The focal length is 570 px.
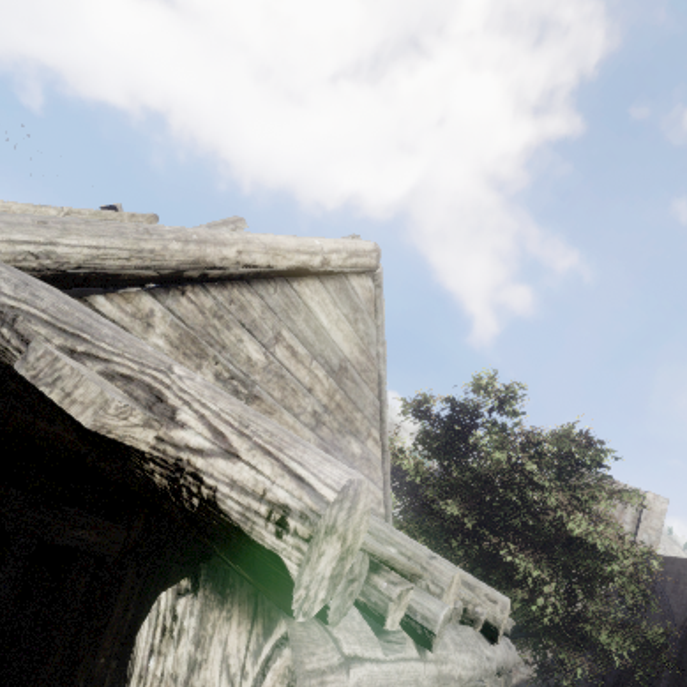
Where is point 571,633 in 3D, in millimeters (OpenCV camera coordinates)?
(6880, 8831, 16595)

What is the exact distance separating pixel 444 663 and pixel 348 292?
4.41 meters

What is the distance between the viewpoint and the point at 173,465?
66.7 inches

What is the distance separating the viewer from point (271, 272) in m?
5.40

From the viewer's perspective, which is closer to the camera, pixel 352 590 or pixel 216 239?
pixel 352 590

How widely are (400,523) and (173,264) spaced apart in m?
14.2

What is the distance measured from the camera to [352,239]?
7.43 metres

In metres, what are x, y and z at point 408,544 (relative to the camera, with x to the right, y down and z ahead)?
(0.43, 1.34, 3.64)

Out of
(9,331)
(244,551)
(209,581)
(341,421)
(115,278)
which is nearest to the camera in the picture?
(244,551)

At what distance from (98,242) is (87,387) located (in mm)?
2288

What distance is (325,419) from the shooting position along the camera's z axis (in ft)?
23.0

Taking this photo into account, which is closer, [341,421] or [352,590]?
[352,590]

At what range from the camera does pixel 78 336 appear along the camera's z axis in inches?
84.9

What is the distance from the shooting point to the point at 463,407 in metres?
19.0

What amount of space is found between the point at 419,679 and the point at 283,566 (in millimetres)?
1913

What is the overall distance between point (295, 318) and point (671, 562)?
29.7m

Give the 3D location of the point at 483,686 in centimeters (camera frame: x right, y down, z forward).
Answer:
(119, 294, 462)

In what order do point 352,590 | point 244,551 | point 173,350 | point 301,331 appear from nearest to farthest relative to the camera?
point 244,551 < point 352,590 < point 173,350 < point 301,331

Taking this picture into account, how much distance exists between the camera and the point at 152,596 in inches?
165

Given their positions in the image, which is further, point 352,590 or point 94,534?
point 94,534

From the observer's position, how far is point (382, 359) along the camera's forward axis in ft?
26.5

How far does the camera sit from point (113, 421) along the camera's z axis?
1.60 meters

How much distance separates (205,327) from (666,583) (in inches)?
1217
